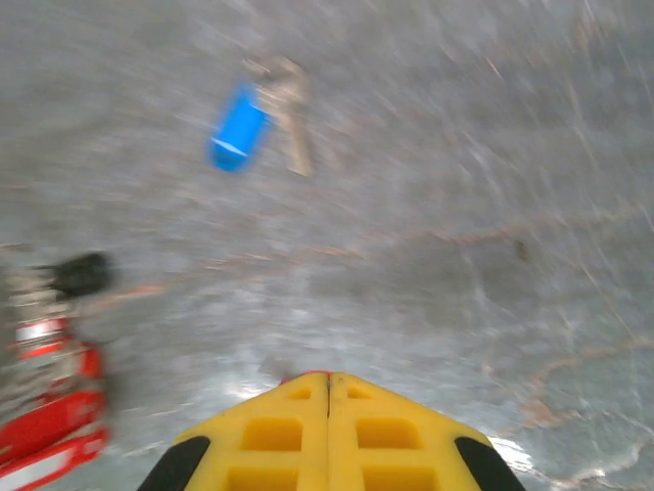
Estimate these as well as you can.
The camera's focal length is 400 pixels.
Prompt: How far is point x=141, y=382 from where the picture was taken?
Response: 216mm.

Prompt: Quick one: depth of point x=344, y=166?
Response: 178mm.

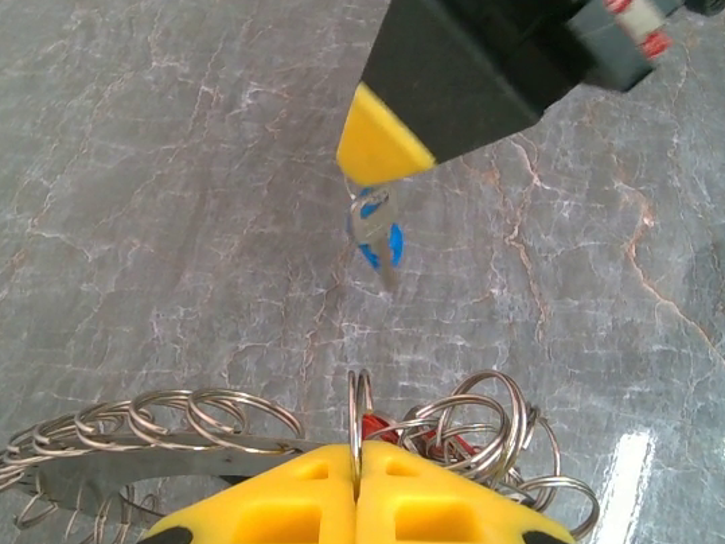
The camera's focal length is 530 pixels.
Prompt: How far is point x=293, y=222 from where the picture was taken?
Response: 295mm.

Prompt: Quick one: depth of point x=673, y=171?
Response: 325mm.

